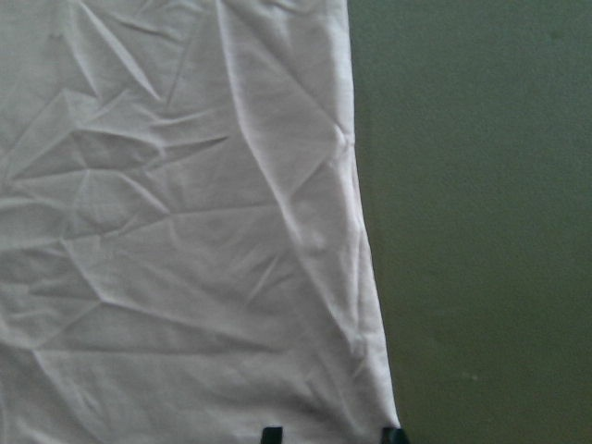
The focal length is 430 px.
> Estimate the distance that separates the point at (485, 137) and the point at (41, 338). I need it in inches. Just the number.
7.2
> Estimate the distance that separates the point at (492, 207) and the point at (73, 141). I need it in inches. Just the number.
6.3
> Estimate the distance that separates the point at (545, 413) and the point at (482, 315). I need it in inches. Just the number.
1.5
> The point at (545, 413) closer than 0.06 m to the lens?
no
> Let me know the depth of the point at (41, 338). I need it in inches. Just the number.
6.4
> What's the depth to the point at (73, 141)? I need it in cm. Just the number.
16.7
